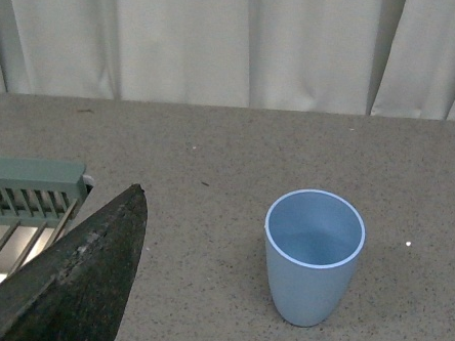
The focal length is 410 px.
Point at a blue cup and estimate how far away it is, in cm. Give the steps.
Location: (314, 228)
Edge pixels: (314, 189), (314, 325)
Apparent span = 325 - 189 = 136 px
Actual span ≈ 11.8 cm
Distance from the camera = focal length × actual span / apparent span = 410 × 11.8 / 136 = 35.6 cm
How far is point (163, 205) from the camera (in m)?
0.48
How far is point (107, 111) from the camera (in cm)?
64.5
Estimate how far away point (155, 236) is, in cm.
44.1
